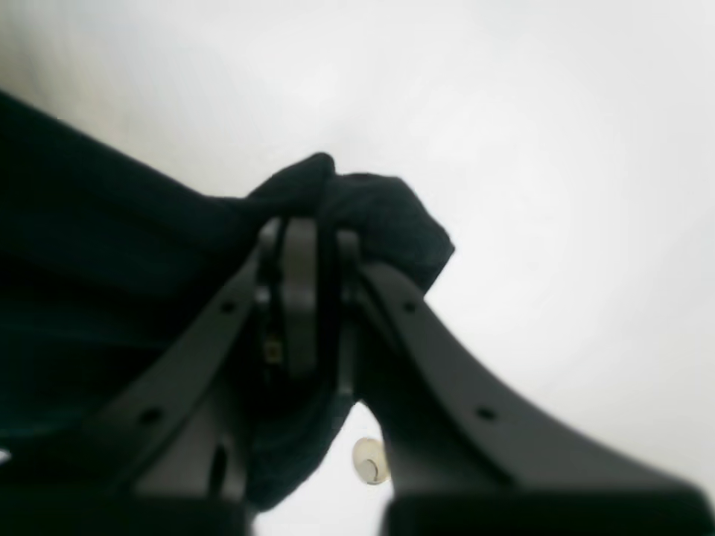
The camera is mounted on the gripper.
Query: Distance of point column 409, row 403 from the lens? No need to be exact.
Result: 7 cm
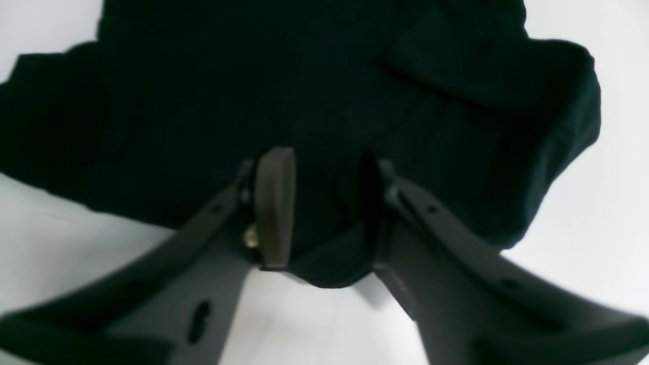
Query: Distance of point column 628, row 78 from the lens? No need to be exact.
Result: 28 cm
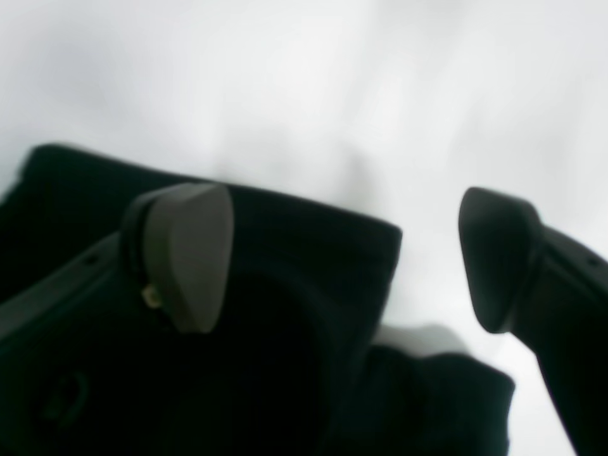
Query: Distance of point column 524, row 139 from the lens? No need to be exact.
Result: 18 cm
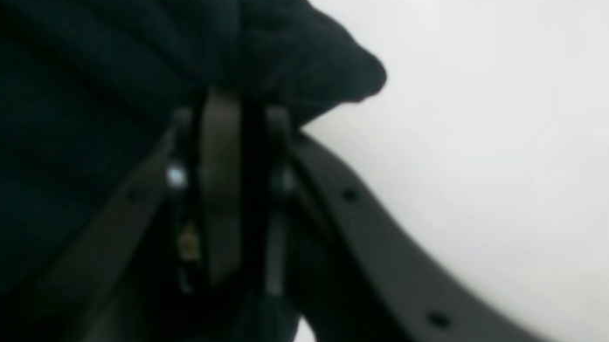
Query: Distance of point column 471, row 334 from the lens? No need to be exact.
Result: 6 cm
